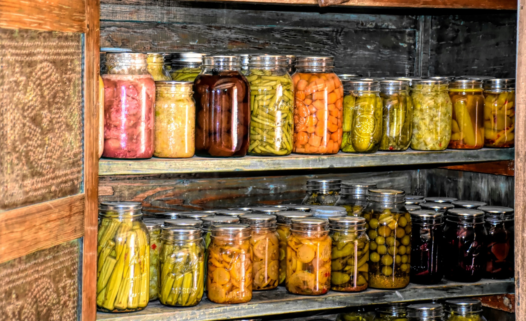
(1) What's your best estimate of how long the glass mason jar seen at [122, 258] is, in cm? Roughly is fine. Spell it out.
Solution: eighteen centimetres
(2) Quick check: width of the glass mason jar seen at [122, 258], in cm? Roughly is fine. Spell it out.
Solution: eight centimetres
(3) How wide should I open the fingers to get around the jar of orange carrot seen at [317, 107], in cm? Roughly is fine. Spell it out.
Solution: nine centimetres
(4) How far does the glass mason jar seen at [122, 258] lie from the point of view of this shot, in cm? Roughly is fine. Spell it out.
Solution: one hundred forty-nine centimetres
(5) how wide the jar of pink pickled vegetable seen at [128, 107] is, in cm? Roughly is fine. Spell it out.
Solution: eight centimetres
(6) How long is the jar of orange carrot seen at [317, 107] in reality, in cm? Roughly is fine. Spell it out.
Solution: seventeen centimetres
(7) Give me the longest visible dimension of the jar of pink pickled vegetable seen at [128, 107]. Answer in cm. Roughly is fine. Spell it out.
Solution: seventeen centimetres
